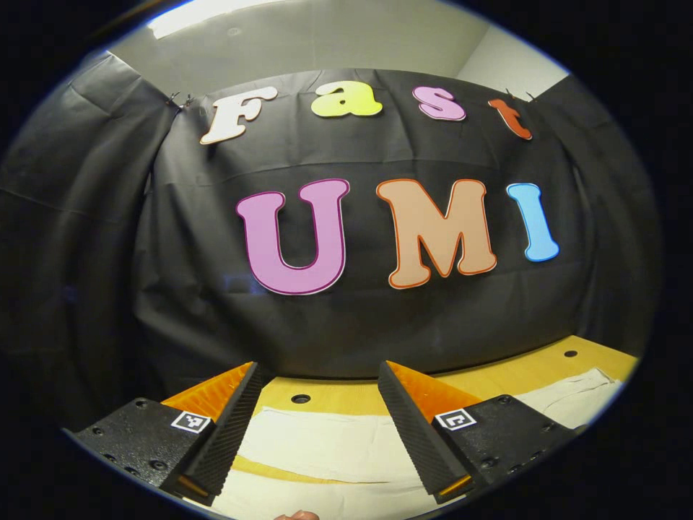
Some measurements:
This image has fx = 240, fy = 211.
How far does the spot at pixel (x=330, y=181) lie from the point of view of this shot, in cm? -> That's 56.1 cm.
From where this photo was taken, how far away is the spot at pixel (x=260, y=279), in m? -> Around 0.559 m.
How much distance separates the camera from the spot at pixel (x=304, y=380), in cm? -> Approximately 62.5 cm.
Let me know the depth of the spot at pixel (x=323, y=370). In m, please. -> 0.587 m or so.
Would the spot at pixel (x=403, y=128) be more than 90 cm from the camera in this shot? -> No
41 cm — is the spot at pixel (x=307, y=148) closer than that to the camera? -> No
